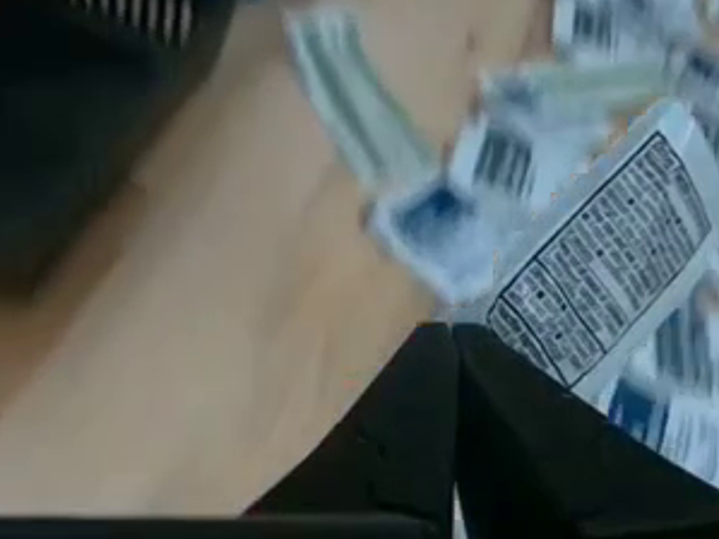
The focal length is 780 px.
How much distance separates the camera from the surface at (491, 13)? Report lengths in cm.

Depth: 37.2cm.

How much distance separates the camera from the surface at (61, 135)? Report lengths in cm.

Depth: 27.1cm.

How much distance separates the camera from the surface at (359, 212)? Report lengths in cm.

Depth: 27.9cm.

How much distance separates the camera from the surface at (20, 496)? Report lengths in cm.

Depth: 20.1cm.

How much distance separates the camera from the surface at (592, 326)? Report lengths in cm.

Depth: 12.6cm.

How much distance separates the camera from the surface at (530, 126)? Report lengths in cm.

Depth: 32.4cm.

